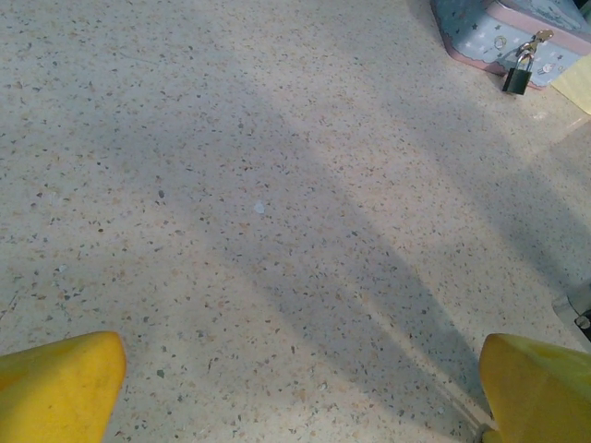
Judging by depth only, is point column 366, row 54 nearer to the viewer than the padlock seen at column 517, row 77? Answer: yes
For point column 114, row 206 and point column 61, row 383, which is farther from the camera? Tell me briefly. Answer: Farther: point column 114, row 206
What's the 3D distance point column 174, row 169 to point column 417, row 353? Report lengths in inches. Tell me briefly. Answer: Best guess: 8 inches.
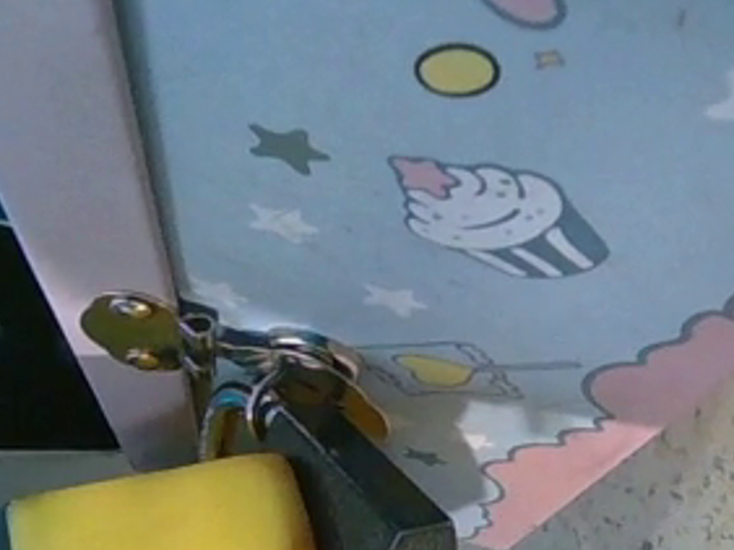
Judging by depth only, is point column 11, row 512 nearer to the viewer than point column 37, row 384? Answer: yes
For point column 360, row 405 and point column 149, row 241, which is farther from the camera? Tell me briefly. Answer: Farther: point column 360, row 405
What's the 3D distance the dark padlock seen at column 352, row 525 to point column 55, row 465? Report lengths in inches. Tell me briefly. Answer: Best guess: 4 inches.
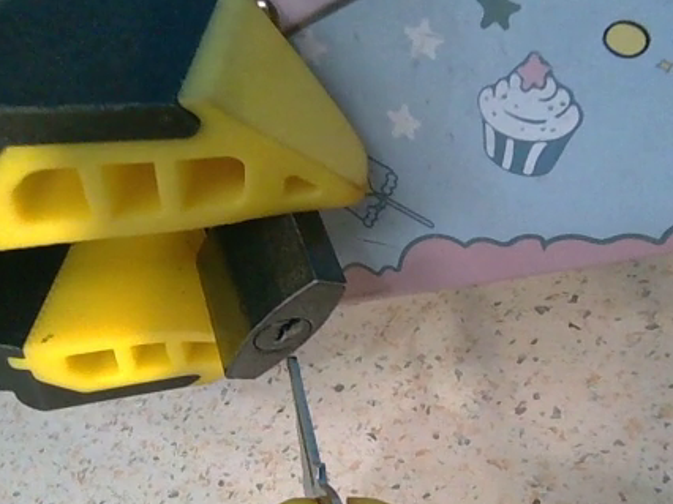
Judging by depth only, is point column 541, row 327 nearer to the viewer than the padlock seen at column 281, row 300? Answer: no
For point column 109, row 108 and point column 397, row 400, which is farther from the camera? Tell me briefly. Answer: Farther: point column 397, row 400
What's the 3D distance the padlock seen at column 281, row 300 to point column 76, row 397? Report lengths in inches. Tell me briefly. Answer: Best guess: 2 inches.
